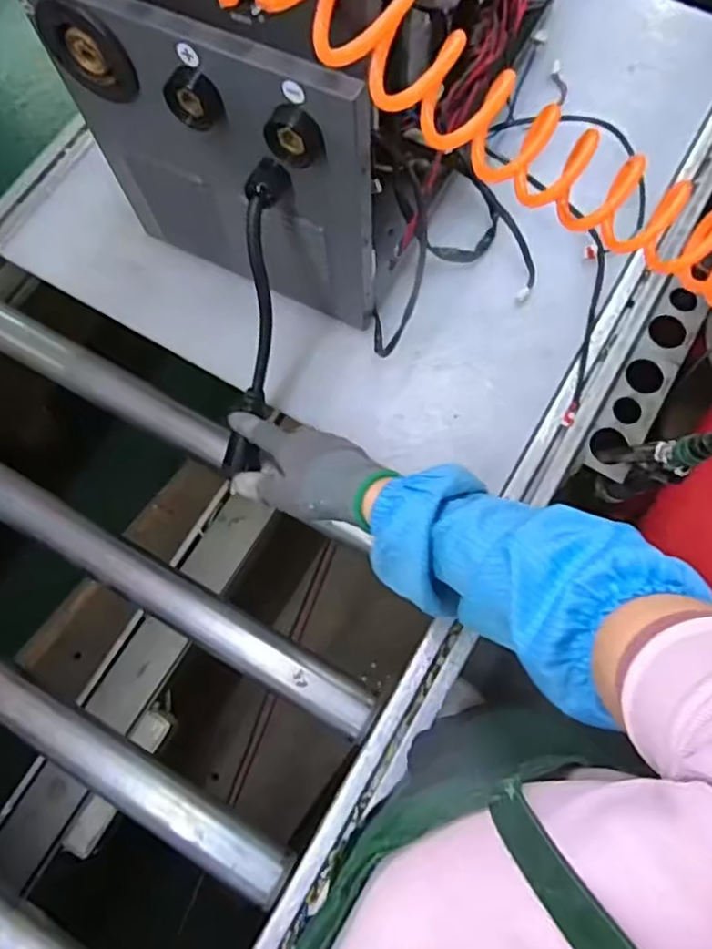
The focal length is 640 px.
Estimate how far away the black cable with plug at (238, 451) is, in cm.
55.3
